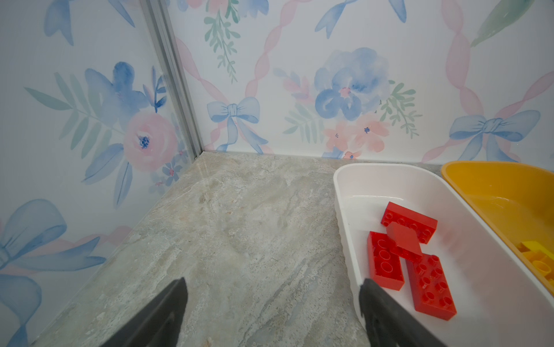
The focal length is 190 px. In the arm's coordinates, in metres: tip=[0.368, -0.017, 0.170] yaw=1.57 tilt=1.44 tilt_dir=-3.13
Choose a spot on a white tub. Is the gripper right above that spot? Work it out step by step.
White tub: at (345, 186)
Spot straight below the gripper: below the image
Offset right in the image ≈ 0.130 m
Offset up in the image ≈ 0.234 m
Image right, in the arm's axes = (cos(yaw), sin(yaw)) = (cos(1.57), sin(1.57)) = (0.001, 1.000)
Image up, in the arm's axes = (-sin(yaw), cos(yaw)) = (-1.000, 0.001)
Move = offset right * image right + offset up * image up = 0.130 * (0.001, 1.000) + 0.234 * (-1.000, 0.001) = (-0.234, 0.130) m
Target = tip + move = (0.368, -0.017) + (-0.234, 0.130) = (0.134, 0.113) m
Length of the move = sqrt((-0.234)^2 + 0.130^2) = 0.268 m
Lined up (within 0.02 m)? 0.268 >= 0.02, so no
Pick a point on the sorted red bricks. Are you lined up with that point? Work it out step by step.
Sorted red bricks: at (407, 240)
Spot straight below the gripper: below the image
Offset right in the image ≈ 0.170 m
Offset up in the image ≈ 0.112 m
Image right, in the arm's axes = (cos(yaw), sin(yaw)) = (cos(1.57), sin(1.57)) = (0.001, 1.000)
Image up, in the arm's axes = (-sin(yaw), cos(yaw)) = (-1.000, 0.001)
Move = offset right * image right + offset up * image up = 0.170 * (0.001, 1.000) + 0.112 * (-1.000, 0.001) = (-0.112, 0.170) m
Target = tip + move = (0.368, -0.017) + (-0.112, 0.170) = (0.256, 0.153) m
Length of the move = sqrt((-0.112)^2 + 0.170^2) = 0.204 m
Lined up (within 0.02 m)? 0.204 >= 0.02, so no
